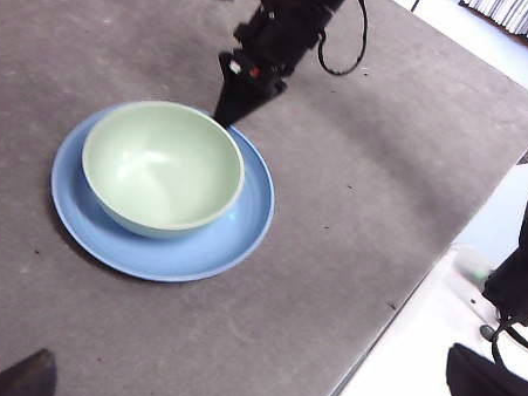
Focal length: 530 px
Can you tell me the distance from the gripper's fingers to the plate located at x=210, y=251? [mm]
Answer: Approximately 369 mm.
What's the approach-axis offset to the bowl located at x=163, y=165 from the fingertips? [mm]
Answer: Approximately 406 mm.
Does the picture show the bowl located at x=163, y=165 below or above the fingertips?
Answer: Above.
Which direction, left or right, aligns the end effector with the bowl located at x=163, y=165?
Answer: Left.
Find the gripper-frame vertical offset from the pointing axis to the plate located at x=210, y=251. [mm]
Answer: 116 mm down.
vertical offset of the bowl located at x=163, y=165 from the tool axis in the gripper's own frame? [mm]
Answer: 49 mm down.
